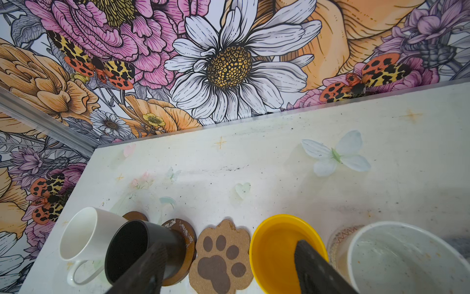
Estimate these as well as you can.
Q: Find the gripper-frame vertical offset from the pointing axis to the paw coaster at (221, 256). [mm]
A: Down: 191 mm.
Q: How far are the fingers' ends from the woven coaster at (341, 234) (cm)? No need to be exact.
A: 24 cm.
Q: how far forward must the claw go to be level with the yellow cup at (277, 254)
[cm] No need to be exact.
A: 10 cm.
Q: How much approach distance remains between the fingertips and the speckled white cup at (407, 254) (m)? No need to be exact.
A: 0.06 m.
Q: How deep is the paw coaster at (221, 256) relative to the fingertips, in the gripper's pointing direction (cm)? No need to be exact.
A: 12 cm.
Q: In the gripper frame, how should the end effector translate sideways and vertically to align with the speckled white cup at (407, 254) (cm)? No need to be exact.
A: Right: 21 cm / down: 10 cm.
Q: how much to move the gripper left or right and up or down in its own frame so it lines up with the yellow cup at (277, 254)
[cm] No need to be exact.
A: Right: 7 cm / down: 15 cm.
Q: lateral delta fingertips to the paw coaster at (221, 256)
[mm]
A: Left: 14 mm.
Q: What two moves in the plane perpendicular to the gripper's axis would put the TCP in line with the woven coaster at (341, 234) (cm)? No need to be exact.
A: Right: 17 cm / down: 12 cm.
